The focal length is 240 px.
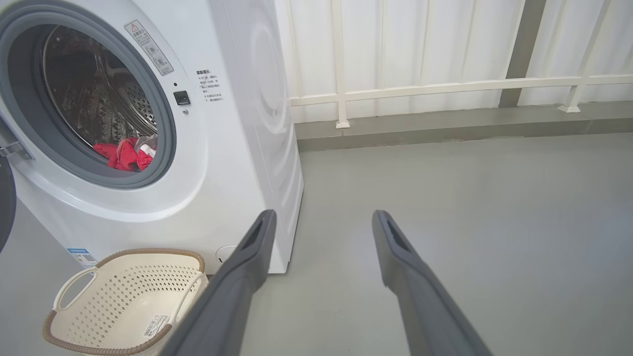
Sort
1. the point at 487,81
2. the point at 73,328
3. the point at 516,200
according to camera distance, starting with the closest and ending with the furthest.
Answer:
the point at 73,328 → the point at 516,200 → the point at 487,81

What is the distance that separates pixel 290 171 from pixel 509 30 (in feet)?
3.499

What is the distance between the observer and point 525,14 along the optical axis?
2.891ft

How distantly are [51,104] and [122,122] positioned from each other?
0.191 meters

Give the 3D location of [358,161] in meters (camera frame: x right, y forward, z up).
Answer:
(0.178, 1.014, 0.062)

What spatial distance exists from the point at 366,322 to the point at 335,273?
0.128m

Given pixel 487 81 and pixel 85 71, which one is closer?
pixel 85 71

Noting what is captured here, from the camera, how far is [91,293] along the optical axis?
492 millimetres

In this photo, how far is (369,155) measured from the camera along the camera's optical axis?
1.049 meters

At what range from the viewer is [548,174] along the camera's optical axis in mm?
771

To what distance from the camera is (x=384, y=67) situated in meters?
1.043

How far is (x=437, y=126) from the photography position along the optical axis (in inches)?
40.86

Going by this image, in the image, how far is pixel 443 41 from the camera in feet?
3.229

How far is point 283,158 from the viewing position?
592 mm

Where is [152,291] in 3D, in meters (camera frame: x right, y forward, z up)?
(-0.402, 0.574, -0.283)

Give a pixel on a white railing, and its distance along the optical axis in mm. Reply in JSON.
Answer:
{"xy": [421, 89], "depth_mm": 1039}

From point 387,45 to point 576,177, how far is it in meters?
0.817

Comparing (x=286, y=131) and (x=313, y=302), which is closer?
(x=313, y=302)
